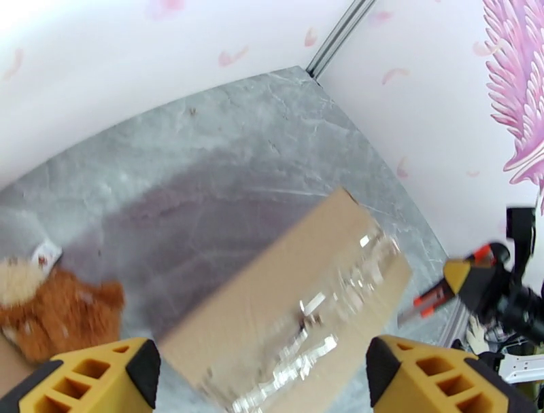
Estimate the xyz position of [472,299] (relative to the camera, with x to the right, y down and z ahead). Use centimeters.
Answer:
(23.0, 9.7, 24.0)

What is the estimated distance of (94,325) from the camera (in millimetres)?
204

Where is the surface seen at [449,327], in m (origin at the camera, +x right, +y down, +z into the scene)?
(0.426, 0.265, 0.507)

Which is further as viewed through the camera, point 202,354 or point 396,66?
point 396,66

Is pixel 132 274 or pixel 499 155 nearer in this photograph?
pixel 132 274

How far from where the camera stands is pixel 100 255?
31.6 centimetres

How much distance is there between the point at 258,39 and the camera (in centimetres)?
45.4

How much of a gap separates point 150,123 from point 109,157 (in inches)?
3.59

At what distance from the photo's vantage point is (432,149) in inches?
22.89

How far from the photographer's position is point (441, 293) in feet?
0.946

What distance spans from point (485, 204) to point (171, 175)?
0.688m

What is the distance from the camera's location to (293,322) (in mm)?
207

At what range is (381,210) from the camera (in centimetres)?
54.8

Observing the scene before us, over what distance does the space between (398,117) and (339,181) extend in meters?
0.261

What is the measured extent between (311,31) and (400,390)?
65.9 centimetres

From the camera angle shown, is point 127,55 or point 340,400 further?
point 340,400

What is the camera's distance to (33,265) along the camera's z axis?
213 mm
